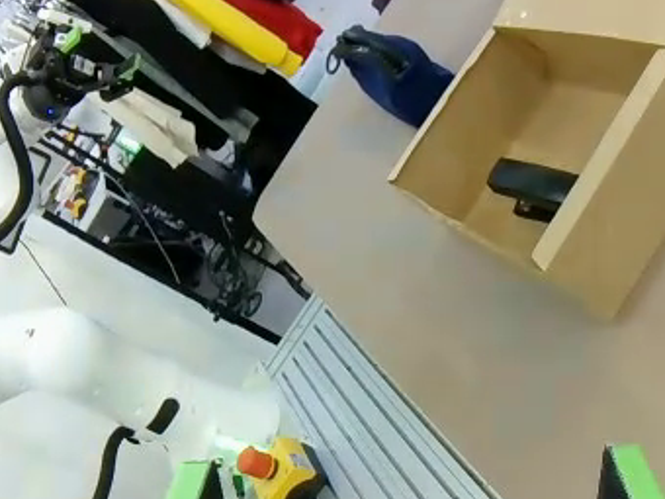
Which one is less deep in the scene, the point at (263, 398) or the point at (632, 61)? The point at (632, 61)
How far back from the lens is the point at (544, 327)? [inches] 20.7 inches
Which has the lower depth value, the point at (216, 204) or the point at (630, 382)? The point at (630, 382)
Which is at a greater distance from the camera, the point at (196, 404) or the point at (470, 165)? The point at (196, 404)
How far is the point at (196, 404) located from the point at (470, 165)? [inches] 20.1 inches
